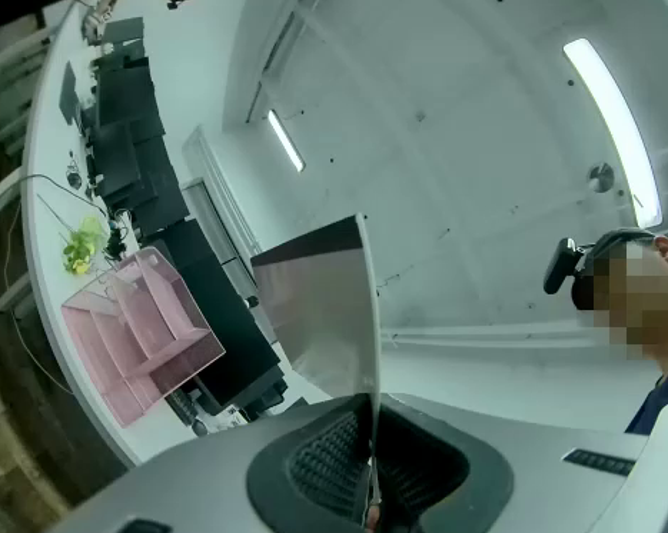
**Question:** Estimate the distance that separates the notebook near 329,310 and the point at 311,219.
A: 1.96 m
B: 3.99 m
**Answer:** B: 3.99 m

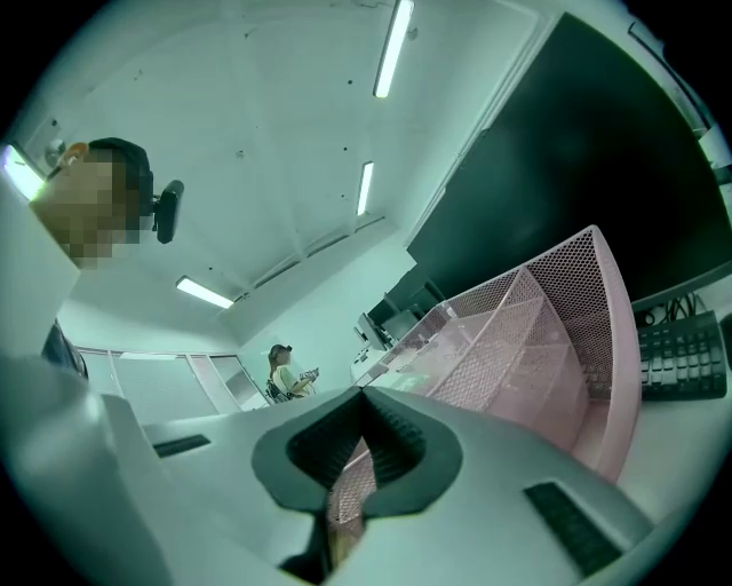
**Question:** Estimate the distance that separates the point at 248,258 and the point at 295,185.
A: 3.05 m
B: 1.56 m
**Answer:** B: 1.56 m

